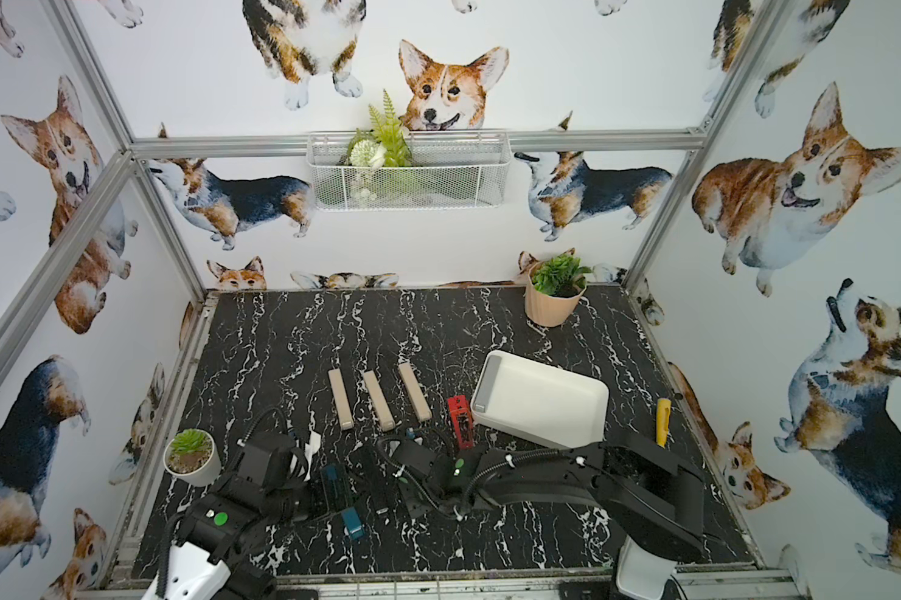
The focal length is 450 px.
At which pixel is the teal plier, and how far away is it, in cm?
(354, 526), 82.4 cm
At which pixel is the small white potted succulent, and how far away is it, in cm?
(192, 456), 84.8 cm
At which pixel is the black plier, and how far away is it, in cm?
(381, 497), 88.0 cm
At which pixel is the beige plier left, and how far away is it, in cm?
(344, 404), 98.3 cm
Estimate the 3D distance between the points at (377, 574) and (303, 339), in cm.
56.6
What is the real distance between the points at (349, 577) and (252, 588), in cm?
19.6
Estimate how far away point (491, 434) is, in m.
0.967
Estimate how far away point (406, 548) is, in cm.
82.3
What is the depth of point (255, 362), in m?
1.092
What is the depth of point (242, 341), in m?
1.138
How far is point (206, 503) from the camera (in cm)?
55.1
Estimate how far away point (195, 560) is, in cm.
50.5
